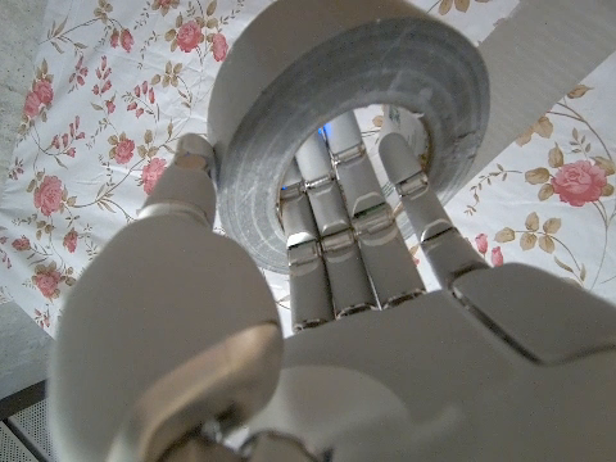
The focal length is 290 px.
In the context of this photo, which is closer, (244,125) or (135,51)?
(244,125)

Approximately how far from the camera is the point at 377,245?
4.09 inches

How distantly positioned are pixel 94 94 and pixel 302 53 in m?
0.656

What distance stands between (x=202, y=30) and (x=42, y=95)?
39.9 centimetres

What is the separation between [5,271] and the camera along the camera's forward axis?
0.595m

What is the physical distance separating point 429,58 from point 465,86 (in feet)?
0.071

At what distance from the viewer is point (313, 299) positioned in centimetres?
10.3

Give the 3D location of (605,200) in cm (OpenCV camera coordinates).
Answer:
(33.8, -3.1, 34.9)

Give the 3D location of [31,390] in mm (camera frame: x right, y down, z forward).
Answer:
(-1146, 609, 1099)

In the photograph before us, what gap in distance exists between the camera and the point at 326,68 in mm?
90

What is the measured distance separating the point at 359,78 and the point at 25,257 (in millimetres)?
795

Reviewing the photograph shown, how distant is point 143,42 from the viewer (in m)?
0.518

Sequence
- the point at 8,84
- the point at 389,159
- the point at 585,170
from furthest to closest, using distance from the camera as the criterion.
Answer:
1. the point at 8,84
2. the point at 585,170
3. the point at 389,159

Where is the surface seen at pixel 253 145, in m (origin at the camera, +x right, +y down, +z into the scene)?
(-0.019, -0.027, 0.098)

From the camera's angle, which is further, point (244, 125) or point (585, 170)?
point (585, 170)

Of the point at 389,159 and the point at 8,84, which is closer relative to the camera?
the point at 389,159

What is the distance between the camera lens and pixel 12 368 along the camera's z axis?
100.1cm

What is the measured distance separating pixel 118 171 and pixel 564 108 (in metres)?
0.685

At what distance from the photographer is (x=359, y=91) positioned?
0.097 metres

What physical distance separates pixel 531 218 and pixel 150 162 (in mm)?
584

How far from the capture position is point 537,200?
1.191ft

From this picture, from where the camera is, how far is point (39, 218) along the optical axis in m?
0.573

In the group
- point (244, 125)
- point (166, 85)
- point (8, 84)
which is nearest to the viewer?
point (244, 125)
